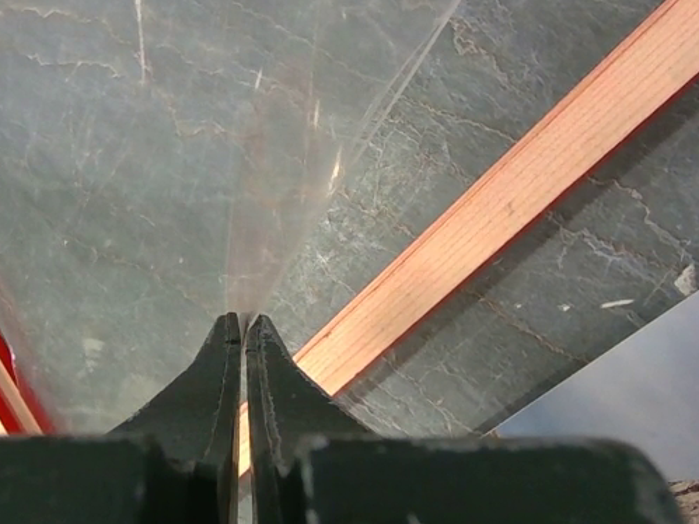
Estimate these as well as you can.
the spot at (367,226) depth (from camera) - 21 centimetres.
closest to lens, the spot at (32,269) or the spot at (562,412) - The spot at (562,412).
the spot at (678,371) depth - 17 centimetres.
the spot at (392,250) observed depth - 21 centimetres.
